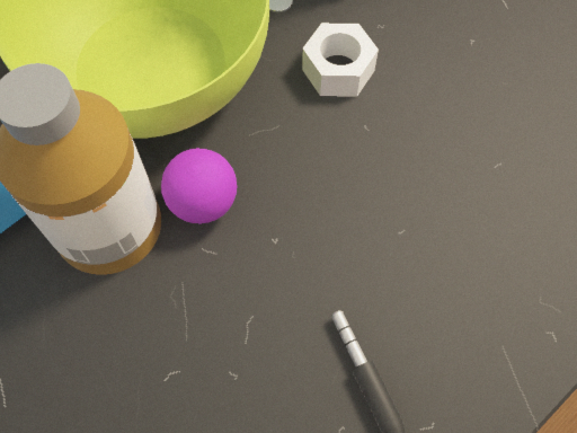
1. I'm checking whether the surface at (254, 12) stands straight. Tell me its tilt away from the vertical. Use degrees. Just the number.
26
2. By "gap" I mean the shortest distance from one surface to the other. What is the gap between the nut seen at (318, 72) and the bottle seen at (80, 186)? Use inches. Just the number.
4.6
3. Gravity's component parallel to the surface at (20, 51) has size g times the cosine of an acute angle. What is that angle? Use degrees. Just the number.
21
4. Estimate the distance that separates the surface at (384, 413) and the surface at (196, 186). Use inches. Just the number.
5.6
